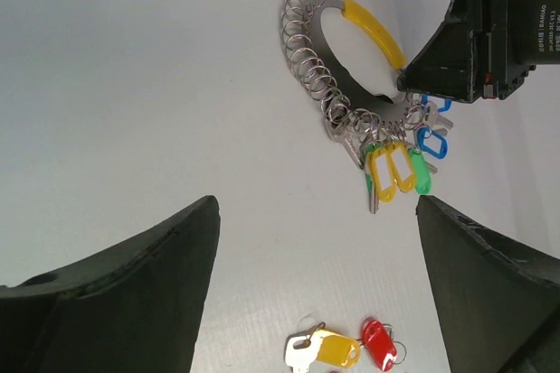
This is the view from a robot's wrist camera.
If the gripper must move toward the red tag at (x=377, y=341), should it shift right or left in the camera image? right
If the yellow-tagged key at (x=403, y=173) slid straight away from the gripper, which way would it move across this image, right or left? right
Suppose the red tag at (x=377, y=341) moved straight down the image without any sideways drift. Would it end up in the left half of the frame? no
